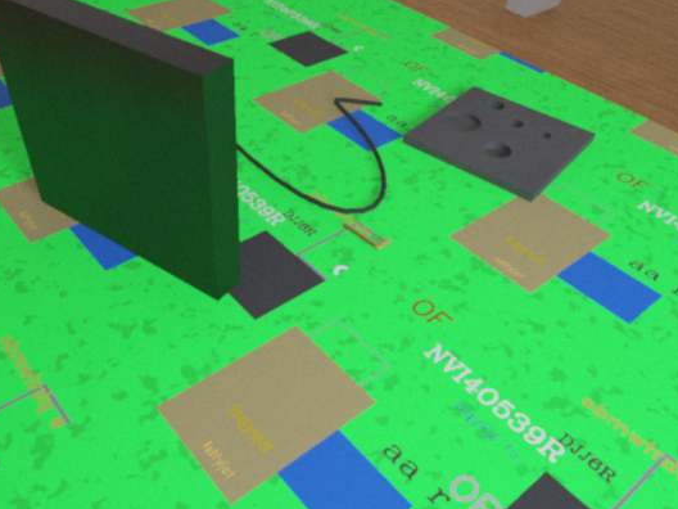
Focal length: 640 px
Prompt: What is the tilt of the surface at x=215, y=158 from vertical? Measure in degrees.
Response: 0

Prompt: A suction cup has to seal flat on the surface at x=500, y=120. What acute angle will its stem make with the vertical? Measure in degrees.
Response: 1

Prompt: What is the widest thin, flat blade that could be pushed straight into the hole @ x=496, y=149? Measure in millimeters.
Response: 25

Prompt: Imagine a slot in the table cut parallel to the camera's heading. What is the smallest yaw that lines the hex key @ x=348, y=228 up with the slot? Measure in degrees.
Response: 50

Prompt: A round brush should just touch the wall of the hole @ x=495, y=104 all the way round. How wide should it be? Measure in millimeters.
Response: 19

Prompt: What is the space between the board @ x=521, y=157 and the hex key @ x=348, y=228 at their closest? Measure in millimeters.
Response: 120

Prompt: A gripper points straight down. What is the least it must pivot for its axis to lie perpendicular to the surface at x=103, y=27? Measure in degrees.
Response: 0

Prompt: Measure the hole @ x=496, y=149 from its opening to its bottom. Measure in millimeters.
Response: 7

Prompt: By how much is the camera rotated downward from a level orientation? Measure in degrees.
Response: 42

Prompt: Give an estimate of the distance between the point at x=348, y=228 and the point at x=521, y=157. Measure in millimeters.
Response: 180

